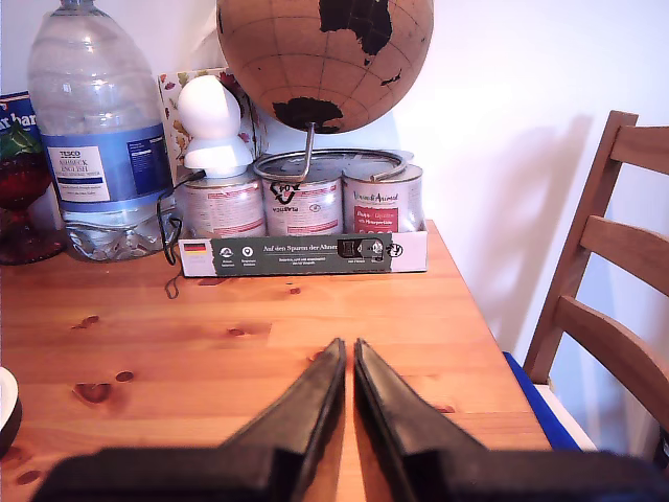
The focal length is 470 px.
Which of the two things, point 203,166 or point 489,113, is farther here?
point 489,113

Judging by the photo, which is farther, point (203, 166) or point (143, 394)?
point (203, 166)

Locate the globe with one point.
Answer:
[325,59]

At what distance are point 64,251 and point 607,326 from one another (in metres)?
0.74

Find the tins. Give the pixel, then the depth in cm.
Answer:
[303,205], 57.0 cm

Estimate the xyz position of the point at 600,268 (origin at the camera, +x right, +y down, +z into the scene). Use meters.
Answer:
(0.443, 0.030, 0.816)

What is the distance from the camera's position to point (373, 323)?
0.53 m

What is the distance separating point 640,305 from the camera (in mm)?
847

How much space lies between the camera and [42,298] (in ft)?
1.87

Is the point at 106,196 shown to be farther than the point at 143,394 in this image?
Yes

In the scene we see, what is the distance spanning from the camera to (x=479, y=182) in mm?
745

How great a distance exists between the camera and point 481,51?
26.37 inches

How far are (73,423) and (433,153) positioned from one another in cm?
57.1

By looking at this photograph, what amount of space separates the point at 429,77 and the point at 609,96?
0.27m

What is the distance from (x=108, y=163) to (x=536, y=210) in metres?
0.63

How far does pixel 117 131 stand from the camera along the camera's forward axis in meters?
0.62

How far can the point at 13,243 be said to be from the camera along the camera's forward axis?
0.69 meters

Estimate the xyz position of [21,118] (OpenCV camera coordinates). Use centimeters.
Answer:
(-40.9, -17.0, 61.1)

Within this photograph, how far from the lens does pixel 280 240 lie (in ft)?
1.90
